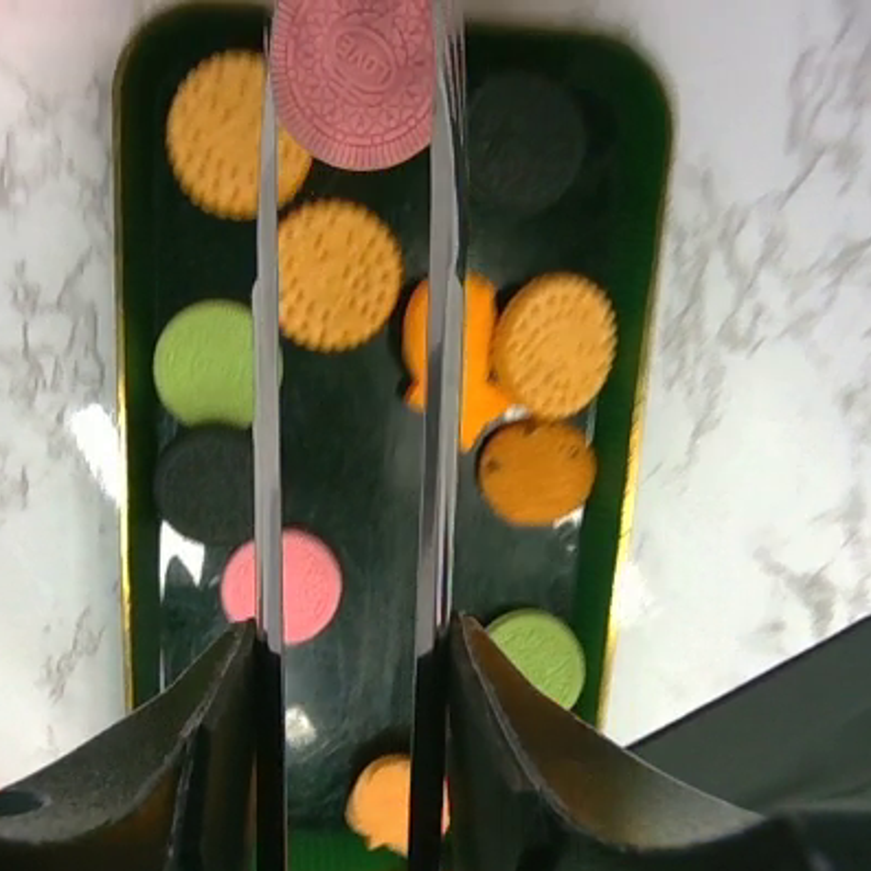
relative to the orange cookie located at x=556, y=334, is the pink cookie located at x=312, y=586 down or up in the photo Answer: down
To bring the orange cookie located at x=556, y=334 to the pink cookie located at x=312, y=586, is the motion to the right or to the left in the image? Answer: left
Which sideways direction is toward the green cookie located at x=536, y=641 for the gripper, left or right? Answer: right
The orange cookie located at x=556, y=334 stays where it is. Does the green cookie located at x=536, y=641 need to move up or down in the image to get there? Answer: up
